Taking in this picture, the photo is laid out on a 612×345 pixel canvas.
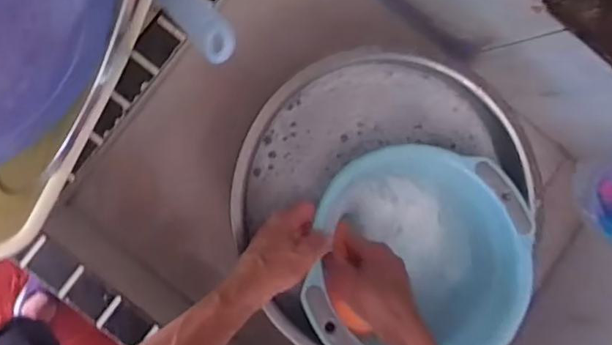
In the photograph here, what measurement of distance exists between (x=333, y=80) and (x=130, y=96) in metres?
0.25

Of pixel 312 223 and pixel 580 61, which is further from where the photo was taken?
pixel 580 61

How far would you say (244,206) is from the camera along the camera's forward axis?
1.931ft

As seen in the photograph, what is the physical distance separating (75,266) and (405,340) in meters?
0.30

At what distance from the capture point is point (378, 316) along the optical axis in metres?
0.56

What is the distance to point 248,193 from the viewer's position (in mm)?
617

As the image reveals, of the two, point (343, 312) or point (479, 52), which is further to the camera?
point (479, 52)

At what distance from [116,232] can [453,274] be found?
0.40 m

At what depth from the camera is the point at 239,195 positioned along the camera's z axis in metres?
0.59

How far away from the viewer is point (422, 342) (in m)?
0.54

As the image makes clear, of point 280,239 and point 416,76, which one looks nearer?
point 280,239

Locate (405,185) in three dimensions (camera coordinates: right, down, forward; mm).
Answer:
(110, 12, 726)

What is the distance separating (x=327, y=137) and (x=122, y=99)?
25.1 cm

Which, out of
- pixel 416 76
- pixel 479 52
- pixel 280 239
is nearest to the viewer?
pixel 280 239

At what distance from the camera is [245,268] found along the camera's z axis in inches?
20.64

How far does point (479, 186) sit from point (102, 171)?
0.43 metres

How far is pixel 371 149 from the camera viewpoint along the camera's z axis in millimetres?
660

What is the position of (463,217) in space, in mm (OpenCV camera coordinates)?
(168, 46, 706)

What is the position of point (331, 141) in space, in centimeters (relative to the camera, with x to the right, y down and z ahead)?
(2.3, -3.6, 64.4)

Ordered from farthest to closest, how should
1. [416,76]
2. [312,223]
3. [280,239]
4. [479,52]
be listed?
1. [479,52]
2. [416,76]
3. [312,223]
4. [280,239]

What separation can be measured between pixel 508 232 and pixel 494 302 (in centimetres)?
8.3

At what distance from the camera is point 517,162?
708mm

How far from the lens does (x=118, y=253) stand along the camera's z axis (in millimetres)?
661
